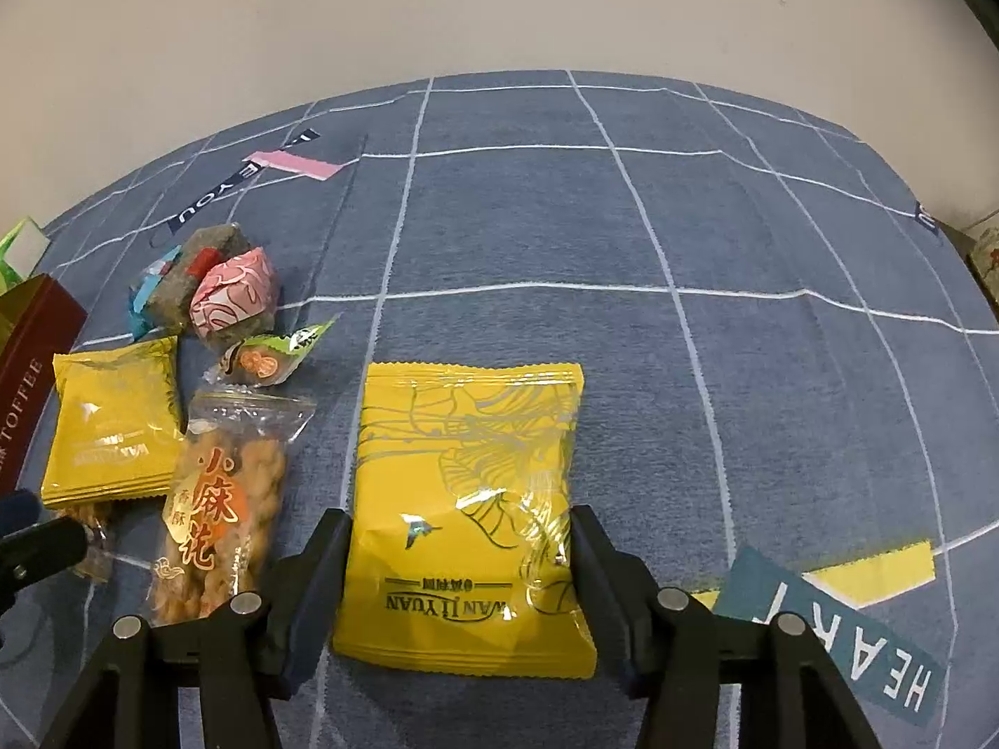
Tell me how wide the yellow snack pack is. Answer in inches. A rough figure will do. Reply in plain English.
The yellow snack pack measures 2 inches across.
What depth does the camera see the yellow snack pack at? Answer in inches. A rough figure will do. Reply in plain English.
The distance from the camera to the yellow snack pack comes out to 4 inches.
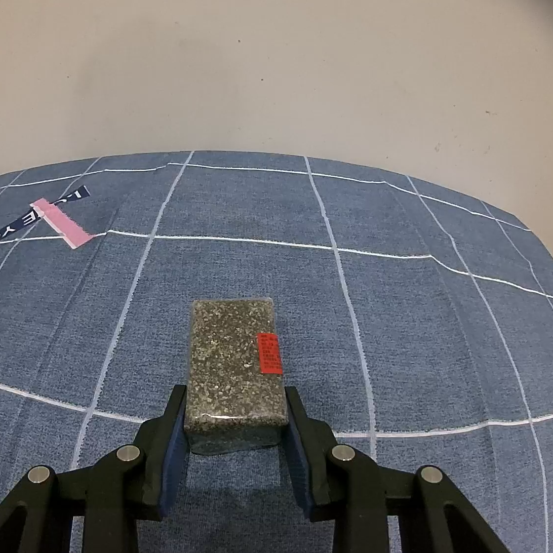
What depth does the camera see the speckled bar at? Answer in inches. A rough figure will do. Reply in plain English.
The distance from the camera to the speckled bar comes out to 4 inches.
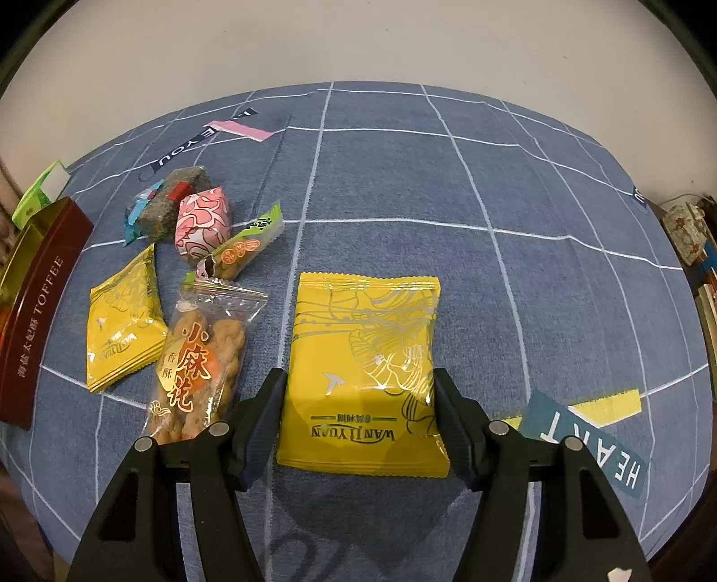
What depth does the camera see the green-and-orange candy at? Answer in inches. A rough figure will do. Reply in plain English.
The distance from the camera to the green-and-orange candy comes out to 5 inches.
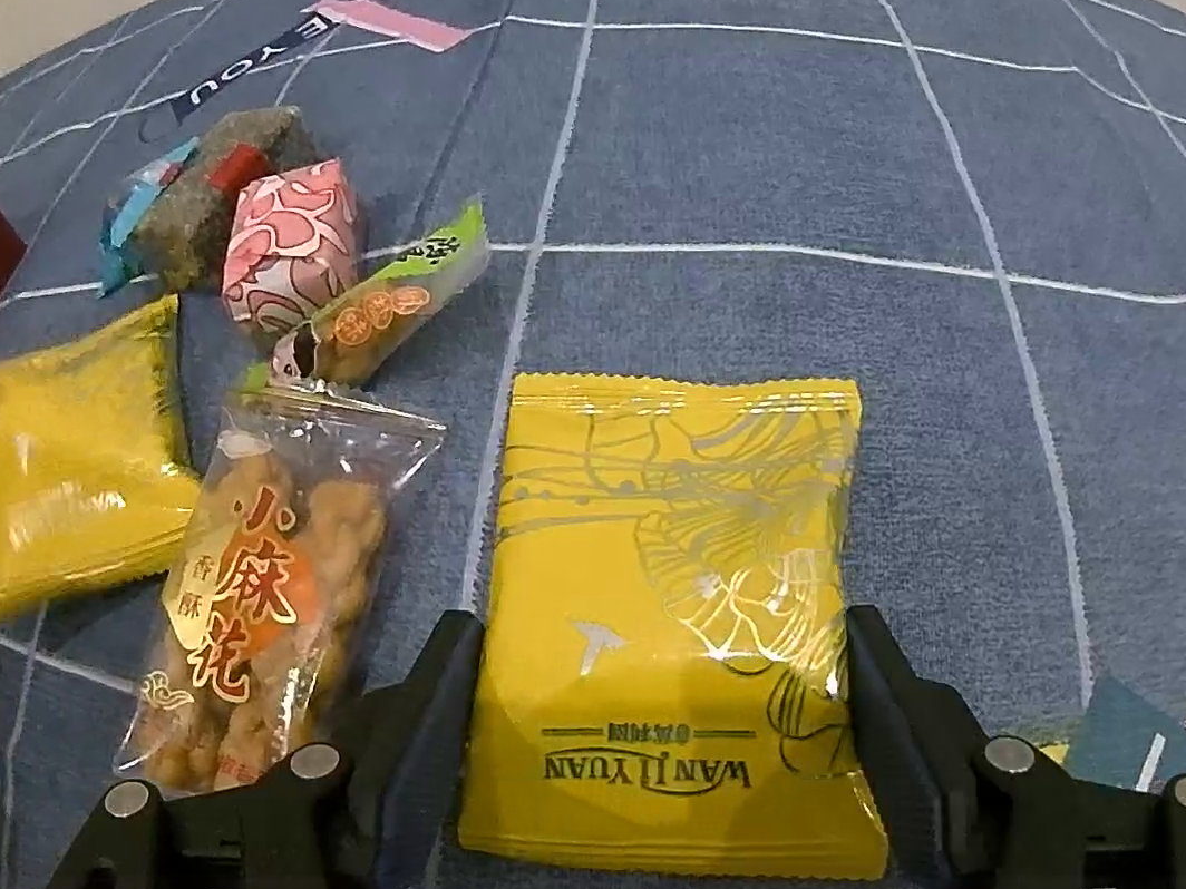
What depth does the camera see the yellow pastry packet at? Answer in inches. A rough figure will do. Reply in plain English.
The distance from the camera to the yellow pastry packet comes out to 4 inches.
